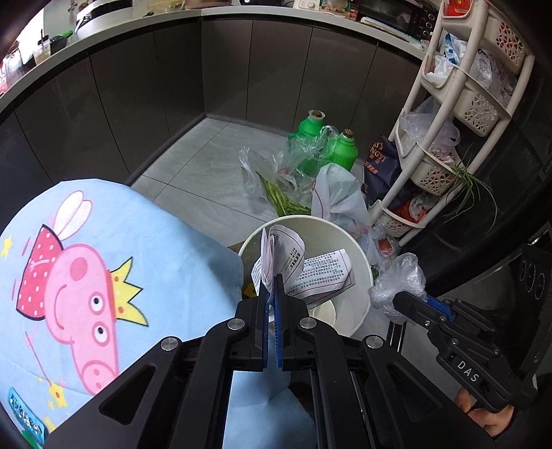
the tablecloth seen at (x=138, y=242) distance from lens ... 16.8 centimeters.
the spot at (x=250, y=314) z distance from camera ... 8.8 centimeters.
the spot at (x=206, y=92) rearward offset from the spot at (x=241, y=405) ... 97.8 centimeters.
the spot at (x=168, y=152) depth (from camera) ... 105.4 centimeters.
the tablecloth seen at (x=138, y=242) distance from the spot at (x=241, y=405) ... 16.2 centimeters.
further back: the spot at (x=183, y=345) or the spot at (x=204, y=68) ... The spot at (x=204, y=68).
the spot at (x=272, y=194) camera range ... 90.7 centimeters.
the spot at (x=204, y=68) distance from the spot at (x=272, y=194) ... 91.1 centimeters.
